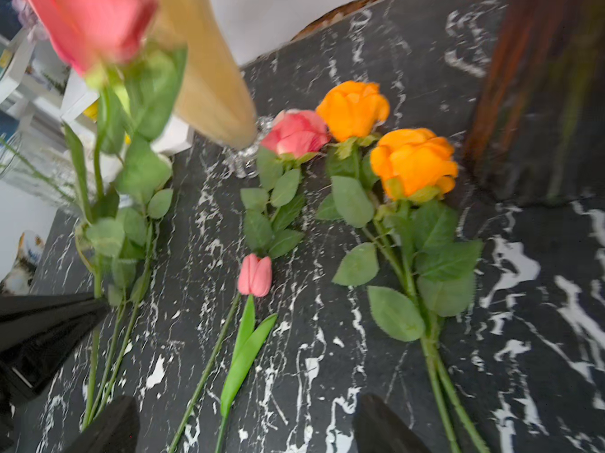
What is the Euclidean distance between the pink tulip bud seen at (255, 275) and pixel (205, 223)?
Answer: My estimate is 6.0 in.
Is the camera closer to pixel (430, 113) than to pixel (356, 356)? Answer yes or no.
Answer: no
Is pixel (314, 297) farther from the camera than pixel (205, 223), or is it the other way around?
Answer: Pixel (205, 223) is the more distant one.
What distance is the pink tulip bud seen at (255, 275) from the camera at?
Answer: Depth: 13.0 in.
please estimate depth for pixel (169, 17)
Answer: About 9.3 in from the camera.
Find the distance between pixel (558, 64) and the camera.
Answer: The camera is 7.4 in from pixel (558, 64).
what depth is pixel (42, 375) at
Answer: 8.1 in from the camera.
Estimate how far pixel (558, 64) lies from pixel (356, 356) in the physical scene.
Answer: Straight line: 9.2 in.
